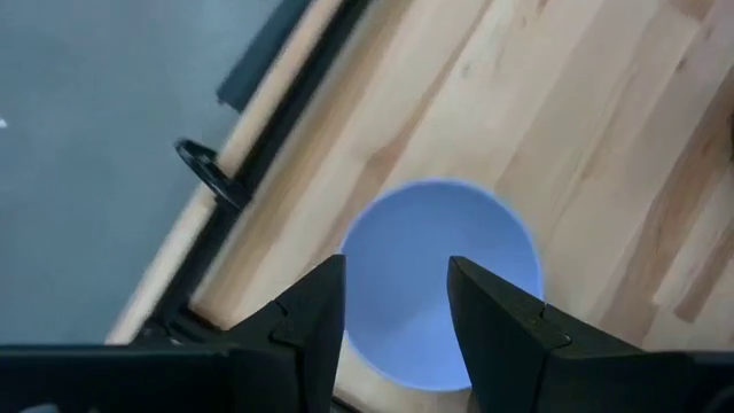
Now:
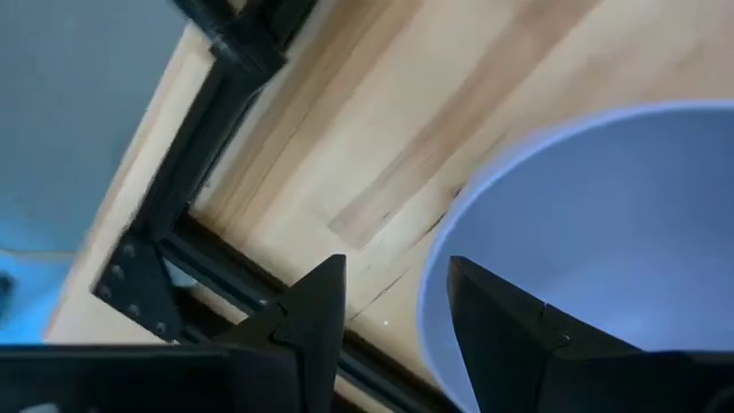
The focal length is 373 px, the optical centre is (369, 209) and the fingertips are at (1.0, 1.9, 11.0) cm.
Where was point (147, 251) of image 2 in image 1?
[160, 332]
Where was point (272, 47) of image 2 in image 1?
[246, 193]
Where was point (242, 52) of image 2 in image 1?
[231, 196]
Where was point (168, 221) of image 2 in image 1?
[175, 310]
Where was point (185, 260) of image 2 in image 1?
[186, 335]
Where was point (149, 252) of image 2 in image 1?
[162, 333]
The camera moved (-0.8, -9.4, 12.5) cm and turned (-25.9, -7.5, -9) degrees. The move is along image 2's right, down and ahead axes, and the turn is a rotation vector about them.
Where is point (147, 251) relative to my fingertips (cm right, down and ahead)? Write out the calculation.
In image 1: (160, 332)
Lens distortion: small
Corrected for the turn = (160, 332) rotated by (25.9, 7.5, 9) degrees = (222, 130)
Disparity in y = 130 - 251 = -121 px
Pixels from centre = 130 - 209 = -79 px
Depth = (focal length * move down - pixels from centre * move ahead) / disparity = (373 * (-9.4) - (-79) * 12.5) / (-121) = (-3506.2 - (-987.5)) / (-121) = -2518.7 / (-121) = 20.8 cm
Right of the camera = (x - centre x) * depth / focal length = (147 - 369) * 20.8 / 373 = -12.4 cm
Down from the camera = (y - centre y) * depth / focal length = (251 - 209) * 20.8 / 373 = 2.3 cm
From the fingertips = (right, down, depth) - fingertips = (-12.4, 2.3, 20.8) - (1.0, 1.9, 11.0) = (-13.4, 0.4, 9.8) cm
If I closed now, would that point be between the fingertips? no
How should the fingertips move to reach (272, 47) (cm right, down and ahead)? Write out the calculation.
In image 1: (246, 193)
Lens distortion: small
Corrected for the turn = (246, 193) rotated by (25.9, 7.5, 9) degrees = (304, -6)
Disparity in y = -6 - 47 = -53 px
Pixels from centre = -6 - 209 = -215 px
Depth = (focal length * move down - pixels from centre * move ahead) / disparity = (373 * (-9.4) - (-215) * 12.5) / (-53) = (-3506.2 - (-2687.5)) / (-53) = -818.7 / (-53) = 15.4 cm
Right of the camera = (x - centre x) * depth / focal length = (272 - 369) * 15.4 / 373 = -4.0 cm
Down from the camera = (y - centre y) * depth / focal length = (47 - 209) * 15.4 / 373 = -6.7 cm
From the fingertips = (right, down, depth) - fingertips = (-4.0, -6.7, 15.4) - (1.0, 1.9, 11.0) = (-5.0, -8.6, 4.4) cm
If I closed now, would that point be between the fingertips? no
